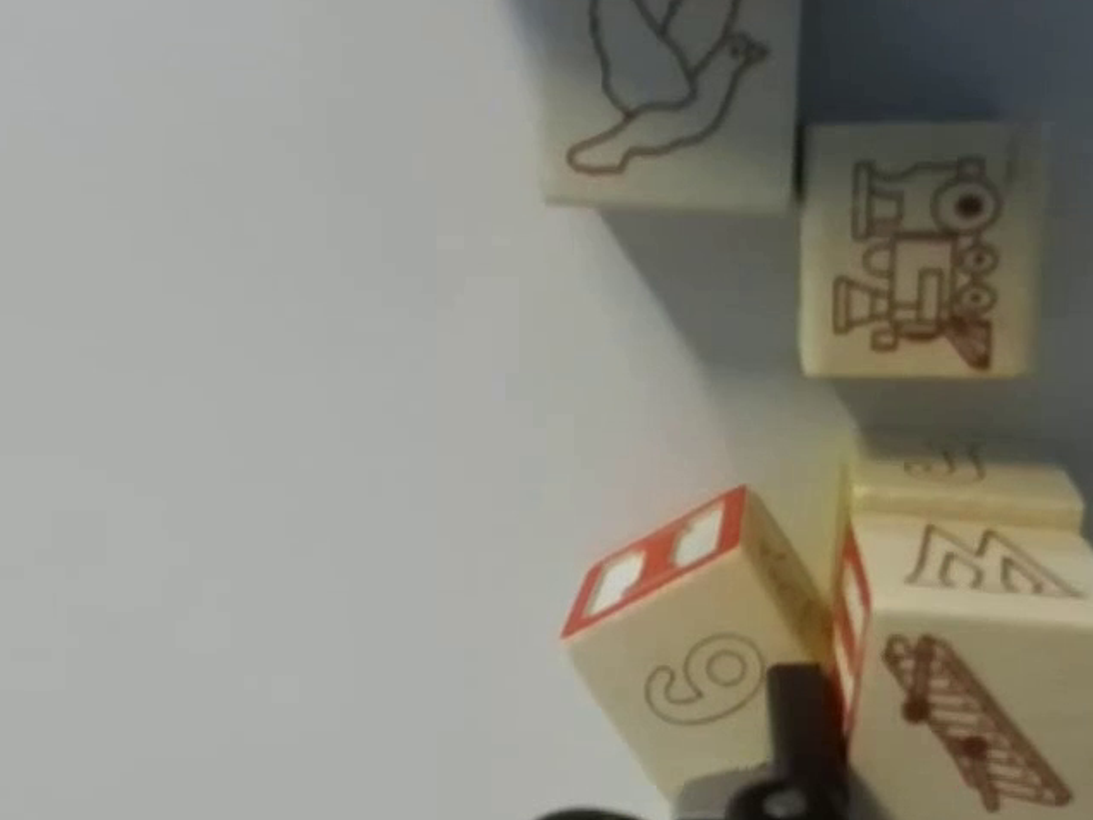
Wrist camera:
Q1. Taking the bird block at (x=669, y=31) as the reference point, is the pale wooden picture cube at (x=922, y=189) to the right or to the left in the picture?
A1. Right

Q2. If the robot picked up the pale wooden picture cube at (x=922, y=189), which way would it have to carry it in the image to reach the bird block at (x=669, y=31), down or up?
A2. Up

Q3. At a 1 cm opening, is the pale wooden picture cube at (x=922, y=189) too wide for the gripper fingers? (Y/N)
A3. Y

